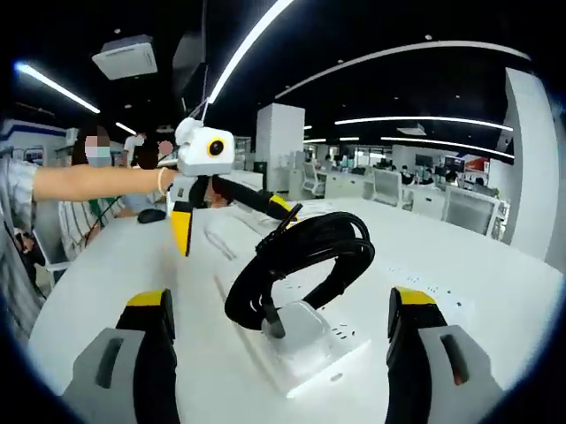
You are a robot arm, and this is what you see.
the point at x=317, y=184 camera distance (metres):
3.2
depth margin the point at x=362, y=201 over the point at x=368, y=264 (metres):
0.8
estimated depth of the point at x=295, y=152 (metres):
4.0
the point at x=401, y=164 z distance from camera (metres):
4.4
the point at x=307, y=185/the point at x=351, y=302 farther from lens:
point at x=307, y=185
